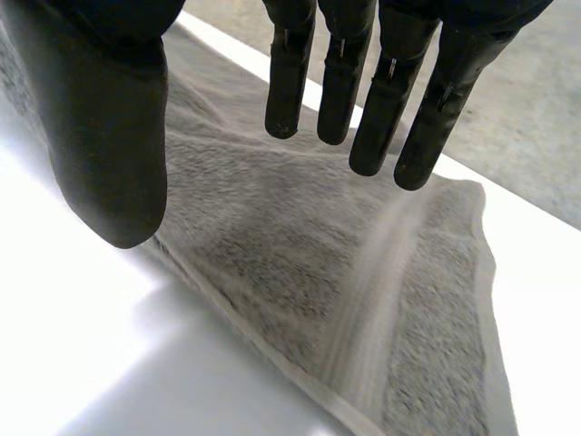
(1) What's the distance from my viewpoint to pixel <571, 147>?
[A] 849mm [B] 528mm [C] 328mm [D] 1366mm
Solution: B
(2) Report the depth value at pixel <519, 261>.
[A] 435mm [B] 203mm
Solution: A
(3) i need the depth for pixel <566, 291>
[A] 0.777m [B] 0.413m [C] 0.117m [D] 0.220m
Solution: B
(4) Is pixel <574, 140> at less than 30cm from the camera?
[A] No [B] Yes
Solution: A
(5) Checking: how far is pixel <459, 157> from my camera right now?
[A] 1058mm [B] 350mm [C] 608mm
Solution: C
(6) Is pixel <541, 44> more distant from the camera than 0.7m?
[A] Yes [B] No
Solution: B
